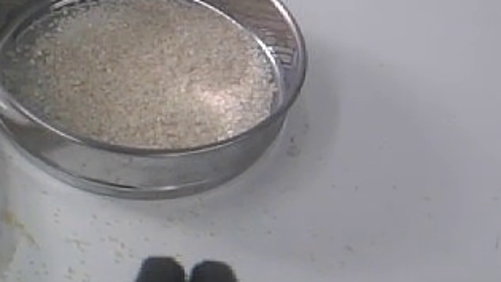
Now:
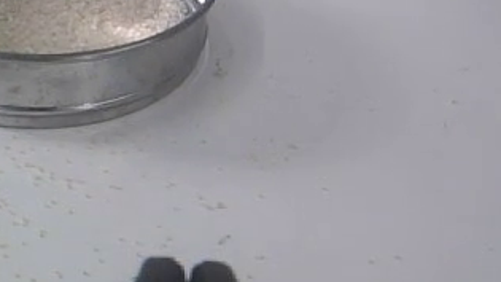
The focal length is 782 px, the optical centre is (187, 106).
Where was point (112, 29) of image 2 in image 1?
[199, 93]
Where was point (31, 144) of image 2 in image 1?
[115, 214]
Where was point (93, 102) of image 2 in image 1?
[174, 185]
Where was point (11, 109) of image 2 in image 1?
[102, 183]
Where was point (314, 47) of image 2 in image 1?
[386, 130]
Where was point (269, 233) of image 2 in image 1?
out of view
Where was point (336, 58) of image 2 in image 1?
[406, 146]
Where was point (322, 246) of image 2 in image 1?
out of view
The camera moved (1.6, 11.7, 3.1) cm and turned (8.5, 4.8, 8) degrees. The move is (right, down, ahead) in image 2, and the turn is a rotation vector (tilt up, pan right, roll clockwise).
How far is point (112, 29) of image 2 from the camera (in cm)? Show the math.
In image 1: (199, 93)
Lens distortion: small
Corrected for the turn = (199, 93) rotated by (-8.5, -4.8, -8) degrees = (140, 212)
Shift in y = 212 - 29 = 183 px
Pixels from centre = 212 - 106 = 106 px
Depth = (focal length * move down - pixels from centre * move ahead) / shift = (782 * 11.7 - 106 * 3.1) / 183 = (9149.4 - 328.6) / 183 = 8820.8 / 183 = 48.2 cm
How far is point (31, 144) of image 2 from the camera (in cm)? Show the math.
In image 1: (115, 214)
Lens distortion: small
Corrected for the turn = (115, 214) rotated by (-8.5, -4.8, -8) degrees = (70, 351)
Shift in y = 351 - 144 = 207 px
Pixels from centre = 351 - 106 = 245 px
Depth = (focal length * move down - pixels from centre * move ahead) / shift = (782 * 11.7 - 245 * 3.1) / 207 = (9149.4 - 759.5) / 207 = 8389.9 / 207 = 40.5 cm
